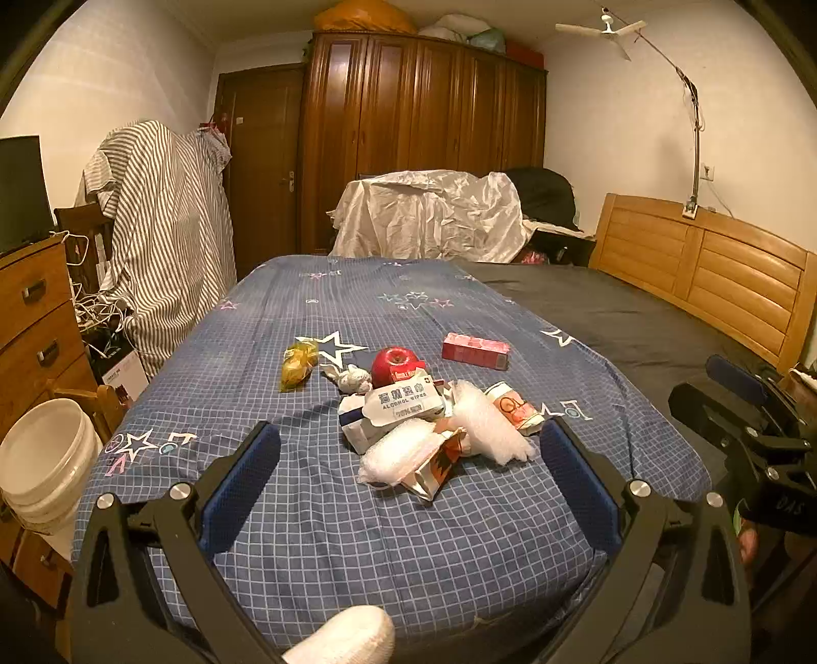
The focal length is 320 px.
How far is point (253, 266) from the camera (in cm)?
249.2
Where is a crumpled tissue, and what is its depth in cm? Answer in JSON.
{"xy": [353, 379], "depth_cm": 45.4}
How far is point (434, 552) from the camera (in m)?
0.24
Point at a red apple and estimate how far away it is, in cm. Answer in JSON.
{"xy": [391, 364], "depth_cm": 47.6}
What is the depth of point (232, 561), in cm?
20.2
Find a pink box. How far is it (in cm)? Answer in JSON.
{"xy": [475, 350], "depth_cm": 59.7}
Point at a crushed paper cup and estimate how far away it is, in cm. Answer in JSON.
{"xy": [513, 409], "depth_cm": 40.7}
